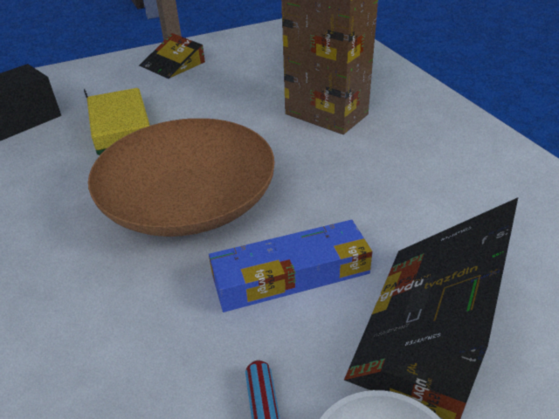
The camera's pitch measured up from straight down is 50 degrees.
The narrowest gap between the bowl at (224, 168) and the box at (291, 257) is 2 centimeters.
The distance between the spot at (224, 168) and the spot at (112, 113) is 16 centimeters.
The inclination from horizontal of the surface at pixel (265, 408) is 8 degrees.
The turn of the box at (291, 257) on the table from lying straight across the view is 17 degrees.
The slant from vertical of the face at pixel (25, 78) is 90 degrees.
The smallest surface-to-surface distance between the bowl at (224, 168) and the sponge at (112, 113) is 4 centimeters.
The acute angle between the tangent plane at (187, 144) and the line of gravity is 52 degrees.
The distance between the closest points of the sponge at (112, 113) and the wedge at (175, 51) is 8 centimeters.
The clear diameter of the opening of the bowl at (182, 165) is 17 centimeters.
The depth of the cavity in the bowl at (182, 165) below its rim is 4 centimeters.
